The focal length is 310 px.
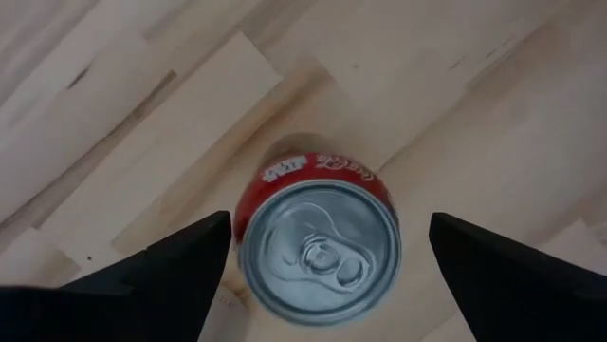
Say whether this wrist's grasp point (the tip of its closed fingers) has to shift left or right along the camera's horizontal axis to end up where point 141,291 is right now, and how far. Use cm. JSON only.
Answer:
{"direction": "left", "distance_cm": 4.1}

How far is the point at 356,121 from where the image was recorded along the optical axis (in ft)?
0.709

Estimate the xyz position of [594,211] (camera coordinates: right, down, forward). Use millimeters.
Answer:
(230, 30, 242)

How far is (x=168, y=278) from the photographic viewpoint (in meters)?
0.066

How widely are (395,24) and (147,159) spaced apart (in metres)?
0.192

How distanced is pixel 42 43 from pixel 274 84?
0.489 ft

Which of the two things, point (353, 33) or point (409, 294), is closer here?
point (353, 33)

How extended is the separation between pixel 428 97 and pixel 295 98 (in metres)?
0.093

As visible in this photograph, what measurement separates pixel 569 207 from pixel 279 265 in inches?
10.01

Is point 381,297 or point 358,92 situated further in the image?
point 358,92

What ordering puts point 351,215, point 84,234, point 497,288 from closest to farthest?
point 497,288 → point 351,215 → point 84,234

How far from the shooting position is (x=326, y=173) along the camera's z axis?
10.6 centimetres

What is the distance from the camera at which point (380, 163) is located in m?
0.223

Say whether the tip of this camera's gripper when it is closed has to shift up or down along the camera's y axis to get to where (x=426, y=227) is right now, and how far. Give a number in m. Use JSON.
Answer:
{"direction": "down", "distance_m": 0.022}

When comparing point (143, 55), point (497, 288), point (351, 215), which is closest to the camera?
point (497, 288)

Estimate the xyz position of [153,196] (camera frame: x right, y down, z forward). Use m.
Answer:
(-0.109, 0.016, 0.219)

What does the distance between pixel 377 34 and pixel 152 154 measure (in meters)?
0.174

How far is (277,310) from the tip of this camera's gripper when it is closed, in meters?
0.036

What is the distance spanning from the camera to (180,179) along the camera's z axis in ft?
0.713

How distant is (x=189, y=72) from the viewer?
203 mm

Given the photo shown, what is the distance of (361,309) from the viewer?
0.356ft

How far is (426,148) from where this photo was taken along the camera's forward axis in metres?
0.223

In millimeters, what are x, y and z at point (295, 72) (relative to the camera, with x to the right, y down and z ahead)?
(-7, -68, 207)

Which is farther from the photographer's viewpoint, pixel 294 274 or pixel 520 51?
pixel 520 51

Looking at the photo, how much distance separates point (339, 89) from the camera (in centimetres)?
21.1

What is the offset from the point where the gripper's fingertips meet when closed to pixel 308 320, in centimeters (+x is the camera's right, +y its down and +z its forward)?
(-0.9, 3.4, 0.1)

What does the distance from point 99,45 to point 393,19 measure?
0.631ft
